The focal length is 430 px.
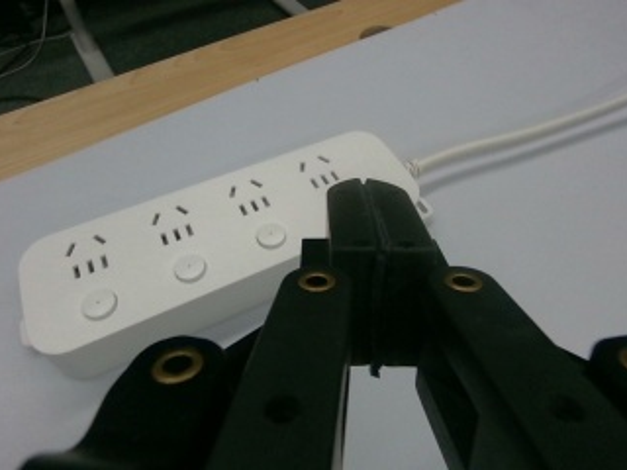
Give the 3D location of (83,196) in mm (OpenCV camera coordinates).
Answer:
(-145, -24, 275)

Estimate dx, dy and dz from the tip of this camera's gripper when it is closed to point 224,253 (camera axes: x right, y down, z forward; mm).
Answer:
(-58, 7, 98)

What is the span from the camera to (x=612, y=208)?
27.1 centimetres

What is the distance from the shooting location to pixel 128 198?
27.3 centimetres

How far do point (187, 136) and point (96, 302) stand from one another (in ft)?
0.490

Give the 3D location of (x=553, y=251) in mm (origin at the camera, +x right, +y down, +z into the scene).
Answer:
(146, 10, 251)

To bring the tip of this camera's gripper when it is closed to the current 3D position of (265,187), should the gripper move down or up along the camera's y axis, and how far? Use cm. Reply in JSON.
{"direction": "up", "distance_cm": 2.8}

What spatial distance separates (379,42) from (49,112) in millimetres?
289

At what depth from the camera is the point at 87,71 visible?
4.901 ft

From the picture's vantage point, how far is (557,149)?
304 mm

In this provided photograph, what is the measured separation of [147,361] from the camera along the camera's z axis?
0.064 m

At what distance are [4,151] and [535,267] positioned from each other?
1.247 feet

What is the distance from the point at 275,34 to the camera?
42.1 cm

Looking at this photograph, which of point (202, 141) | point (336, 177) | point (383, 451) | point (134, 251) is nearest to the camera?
point (383, 451)

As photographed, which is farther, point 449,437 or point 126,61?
point 126,61

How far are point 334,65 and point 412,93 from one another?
0.234 feet

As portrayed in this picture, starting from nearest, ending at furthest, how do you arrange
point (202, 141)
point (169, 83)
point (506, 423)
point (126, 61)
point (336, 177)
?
point (506, 423)
point (336, 177)
point (202, 141)
point (169, 83)
point (126, 61)

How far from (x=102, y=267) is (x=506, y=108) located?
0.307 meters

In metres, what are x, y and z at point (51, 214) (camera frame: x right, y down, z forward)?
(-0.160, -0.013, 0.267)

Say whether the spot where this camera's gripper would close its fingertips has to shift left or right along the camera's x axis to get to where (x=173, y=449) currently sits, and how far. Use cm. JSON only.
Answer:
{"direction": "left", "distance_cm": 3.1}

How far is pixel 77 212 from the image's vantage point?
268 millimetres

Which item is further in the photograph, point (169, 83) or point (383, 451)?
point (169, 83)

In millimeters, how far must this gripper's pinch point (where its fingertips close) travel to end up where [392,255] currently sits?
27

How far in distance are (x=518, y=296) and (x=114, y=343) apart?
8.20 inches

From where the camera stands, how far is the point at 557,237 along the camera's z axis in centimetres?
25.7

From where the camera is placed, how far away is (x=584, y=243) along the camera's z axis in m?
0.254

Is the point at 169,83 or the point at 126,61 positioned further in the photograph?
the point at 126,61
